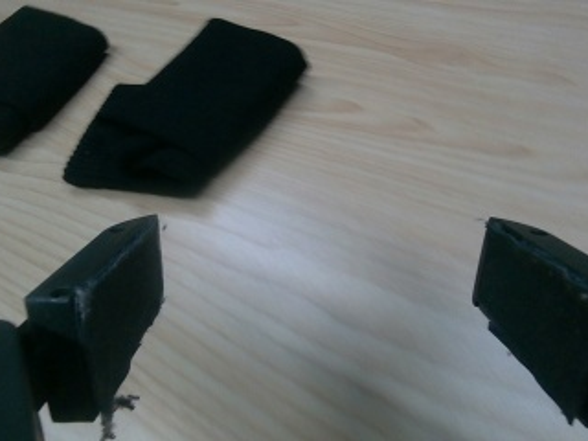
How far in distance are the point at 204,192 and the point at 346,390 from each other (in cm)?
10.9

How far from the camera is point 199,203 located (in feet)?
0.621

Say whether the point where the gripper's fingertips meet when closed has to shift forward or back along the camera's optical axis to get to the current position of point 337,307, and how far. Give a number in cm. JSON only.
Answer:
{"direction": "forward", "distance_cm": 4.4}

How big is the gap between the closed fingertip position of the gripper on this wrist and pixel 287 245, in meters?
0.061

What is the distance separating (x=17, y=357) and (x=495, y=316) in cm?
9.3

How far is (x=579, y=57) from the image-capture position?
0.222 meters

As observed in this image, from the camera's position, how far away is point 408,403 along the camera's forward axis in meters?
0.137

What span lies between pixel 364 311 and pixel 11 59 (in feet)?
0.785

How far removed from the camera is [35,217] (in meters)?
0.192

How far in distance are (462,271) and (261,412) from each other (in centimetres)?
9.4

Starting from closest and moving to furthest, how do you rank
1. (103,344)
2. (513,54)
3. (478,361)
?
(103,344)
(478,361)
(513,54)

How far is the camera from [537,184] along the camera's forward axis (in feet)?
0.593

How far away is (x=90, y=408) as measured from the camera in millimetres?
66

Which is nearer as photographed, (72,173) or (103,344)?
(103,344)

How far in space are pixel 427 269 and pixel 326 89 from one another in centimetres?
11.7

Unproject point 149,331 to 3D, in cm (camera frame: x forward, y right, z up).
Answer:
(15.7, -5.8, -4.5)

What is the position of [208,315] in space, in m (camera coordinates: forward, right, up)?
(0.159, -0.034, -0.038)

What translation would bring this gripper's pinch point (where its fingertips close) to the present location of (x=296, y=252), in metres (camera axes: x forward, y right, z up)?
(0.058, -0.003, -0.005)

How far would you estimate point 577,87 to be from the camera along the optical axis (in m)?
0.211

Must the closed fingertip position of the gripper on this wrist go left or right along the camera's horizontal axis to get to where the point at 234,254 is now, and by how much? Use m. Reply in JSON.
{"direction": "left", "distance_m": 0.030}

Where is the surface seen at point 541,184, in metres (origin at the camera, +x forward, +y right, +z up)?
(0.180, 0.109, 0.016)

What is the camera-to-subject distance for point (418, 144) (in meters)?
0.198

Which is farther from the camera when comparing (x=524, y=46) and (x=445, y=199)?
(x=524, y=46)

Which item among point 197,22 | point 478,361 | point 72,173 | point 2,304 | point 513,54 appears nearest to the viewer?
point 478,361

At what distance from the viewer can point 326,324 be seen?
0.503 feet

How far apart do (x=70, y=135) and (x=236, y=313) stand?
0.490ft

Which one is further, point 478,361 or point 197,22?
point 197,22
